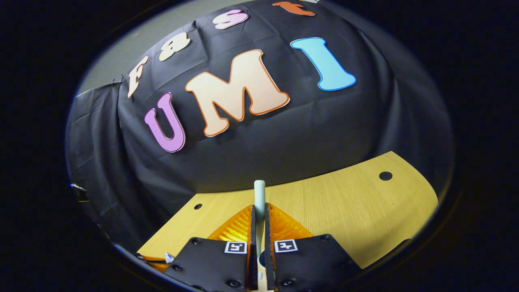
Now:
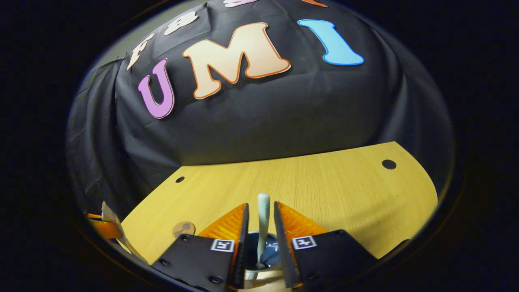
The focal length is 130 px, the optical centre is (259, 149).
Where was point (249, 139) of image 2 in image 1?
[260, 169]
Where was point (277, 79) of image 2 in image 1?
[279, 113]
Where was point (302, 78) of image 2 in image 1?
[301, 109]
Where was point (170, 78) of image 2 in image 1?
[178, 113]
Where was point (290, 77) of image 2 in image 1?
[290, 110]
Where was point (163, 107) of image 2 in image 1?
[175, 142]
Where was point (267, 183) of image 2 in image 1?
[280, 206]
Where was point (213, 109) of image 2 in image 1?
[224, 145]
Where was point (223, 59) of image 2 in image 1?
[226, 95]
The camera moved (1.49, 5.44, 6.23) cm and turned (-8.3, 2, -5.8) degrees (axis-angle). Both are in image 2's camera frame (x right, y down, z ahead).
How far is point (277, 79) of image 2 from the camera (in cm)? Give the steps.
In image 1: (279, 113)
Lens distortion: too large to triangulate
Depth by eye ≈ 35.4 cm
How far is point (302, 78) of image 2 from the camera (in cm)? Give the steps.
In image 1: (301, 109)
Lens distortion: too large to triangulate
Depth by eye ≈ 33.6 cm
